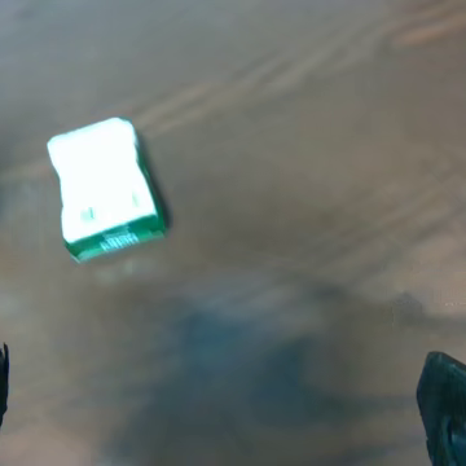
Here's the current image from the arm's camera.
<question>Does the green-white packet at pixel x=113, y=207 lie on the left-hand or right-hand side of the gripper?</question>
<answer>left</answer>
<question>Say the depth of the green-white packet at pixel x=113, y=207. Give it in mm. Leave out the unit.</question>
<answer>239</answer>
